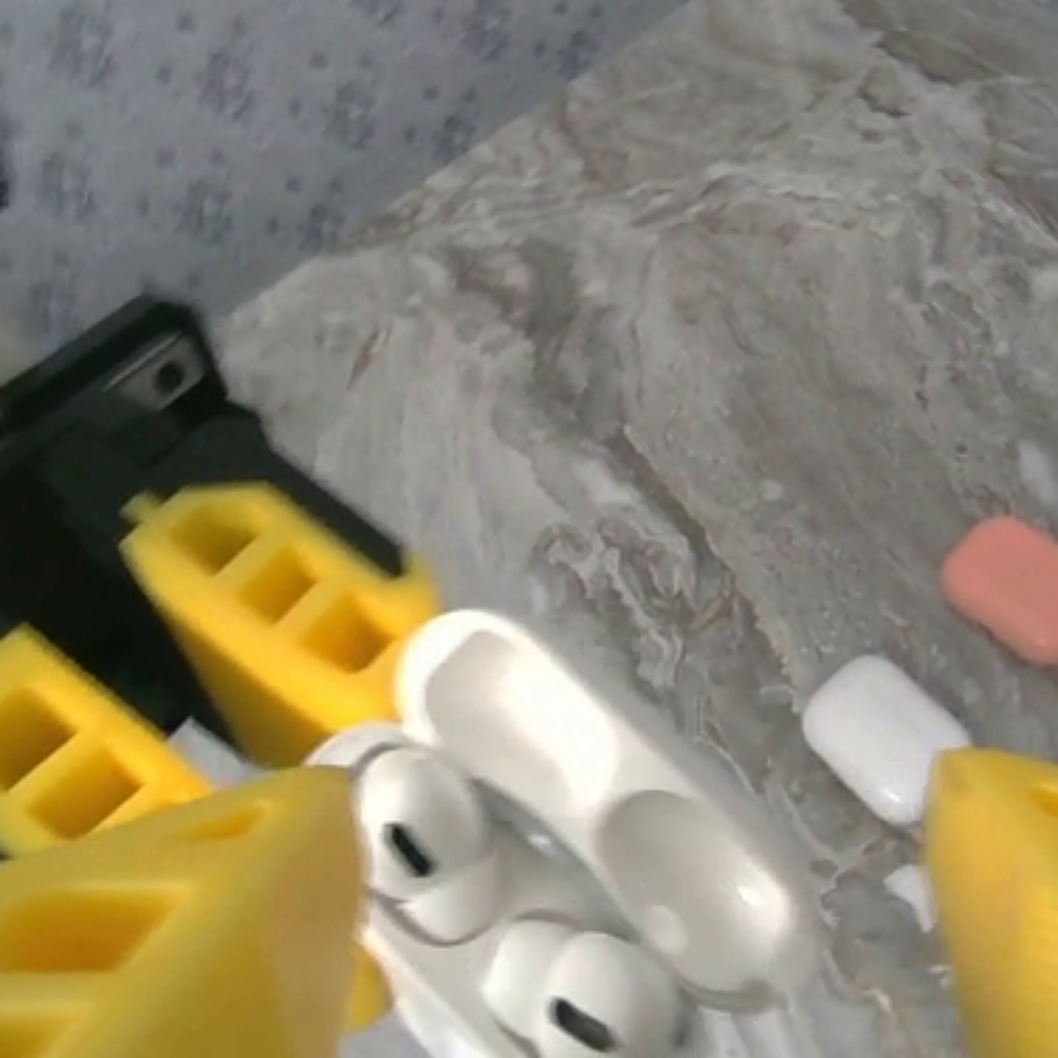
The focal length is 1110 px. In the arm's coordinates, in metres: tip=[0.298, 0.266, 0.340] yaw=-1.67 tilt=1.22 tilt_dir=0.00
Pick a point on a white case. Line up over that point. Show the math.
White case: pixel (884, 737)
Going straight down, the gripper lands at: (751, 963)
Error right in the image ≈ 0.010 m
Error up in the image ≈ 0.140 m
Image right, in the arm's axes = (cos(yaw), sin(yaw)) = (cos(-1.67), sin(-1.67)) = (-0.099, -0.995)
Image up, in the arm's axes = (-sin(yaw), cos(yaw)) = (0.995, -0.099)
Move = error right * image right + error up * image up = 0.010 * (-0.099, -0.995) + 0.140 * (0.995, -0.099) = (0.138, -0.024) m
New position = tip + move = (0.298, 0.266) + (0.138, -0.024) = (0.436, 0.242) m
Length of the move = sqrt(0.138^2 + (-0.024)^2) = 0.140 m
Lined up to begin with (within 0.02 m)? 0.140 >= 0.02, so no
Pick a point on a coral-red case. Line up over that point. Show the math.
Coral-red case: pixel (1028, 588)
Going straight down, the gripper lands at: (751, 963)
Error right in the image ≈ 0.072 m
Error up in the image ≈ 0.190 m
Image right, in the arm's axes = (cos(yaw), sin(yaw)) = (cos(-1.67), sin(-1.67)) = (-0.099, -0.995)
Image up, in the arm's axes = (-sin(yaw), cos(yaw)) = (0.995, -0.099)
Move = error right * image right + error up * image up = 0.072 * (-0.099, -0.995) + 0.190 * (0.995, -0.099) = (0.182, -0.090) m
New position = tip + move = (0.298, 0.266) + (0.182, -0.090) = (0.480, 0.176) m
Length of the move = sqrt(0.182^2 + (-0.090)^2) = 0.203 m
Lined up to begin with (within 0.02 m)? 0.203 >= 0.02, so no
